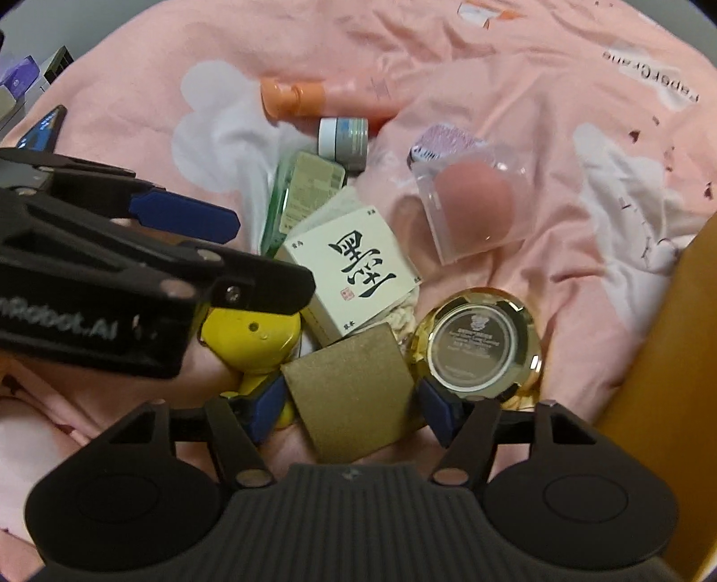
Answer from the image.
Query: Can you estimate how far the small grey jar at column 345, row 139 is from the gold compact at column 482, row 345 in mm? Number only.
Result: 156
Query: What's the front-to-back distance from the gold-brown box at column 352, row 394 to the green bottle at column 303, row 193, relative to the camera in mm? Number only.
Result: 49
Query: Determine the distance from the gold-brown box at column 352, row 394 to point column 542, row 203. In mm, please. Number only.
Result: 160
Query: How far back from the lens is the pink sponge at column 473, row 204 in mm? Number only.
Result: 161
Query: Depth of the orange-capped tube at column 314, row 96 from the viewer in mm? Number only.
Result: 202
